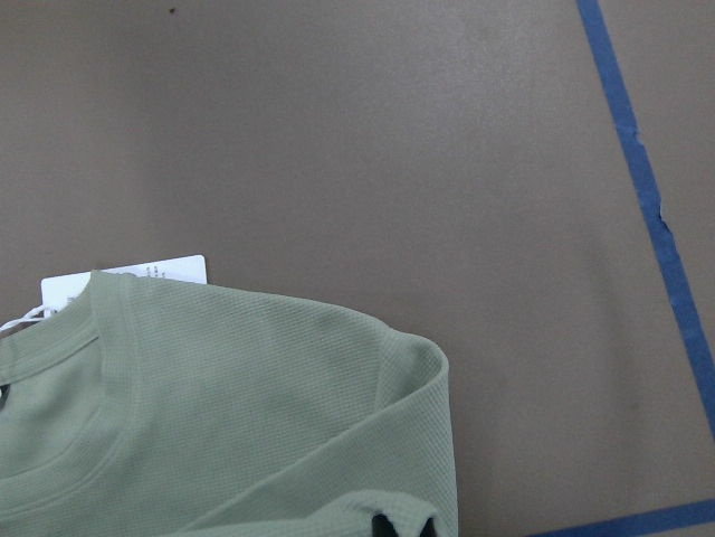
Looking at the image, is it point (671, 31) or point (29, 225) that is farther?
point (29, 225)

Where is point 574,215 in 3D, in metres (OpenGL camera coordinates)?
(0.106, 0.025, -0.253)

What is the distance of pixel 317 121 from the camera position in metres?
0.279

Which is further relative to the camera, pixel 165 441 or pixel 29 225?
pixel 29 225

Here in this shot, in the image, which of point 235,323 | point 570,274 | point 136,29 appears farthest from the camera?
point 136,29

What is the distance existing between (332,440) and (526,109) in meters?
0.192

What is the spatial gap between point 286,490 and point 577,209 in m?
0.200

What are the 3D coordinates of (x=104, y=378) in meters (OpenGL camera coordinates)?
(-0.140, -0.061, -0.283)

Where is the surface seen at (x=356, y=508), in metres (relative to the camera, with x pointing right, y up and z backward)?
(-0.001, -0.088, -0.189)

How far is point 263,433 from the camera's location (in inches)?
10.44

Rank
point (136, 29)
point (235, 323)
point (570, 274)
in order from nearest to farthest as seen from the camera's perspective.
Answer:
point (570, 274) < point (235, 323) < point (136, 29)

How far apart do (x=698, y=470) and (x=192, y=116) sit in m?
0.311

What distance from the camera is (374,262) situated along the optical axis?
267mm

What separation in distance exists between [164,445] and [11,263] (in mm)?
142

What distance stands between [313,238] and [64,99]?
17.6cm

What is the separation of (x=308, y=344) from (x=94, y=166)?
0.537ft

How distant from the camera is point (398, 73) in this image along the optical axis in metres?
0.273

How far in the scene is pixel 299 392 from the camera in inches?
10.39

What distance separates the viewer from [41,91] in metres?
0.308

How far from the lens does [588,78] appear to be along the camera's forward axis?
257mm

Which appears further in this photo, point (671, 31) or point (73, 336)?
point (73, 336)

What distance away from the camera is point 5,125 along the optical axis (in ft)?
1.018

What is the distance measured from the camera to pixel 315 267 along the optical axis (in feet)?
0.894
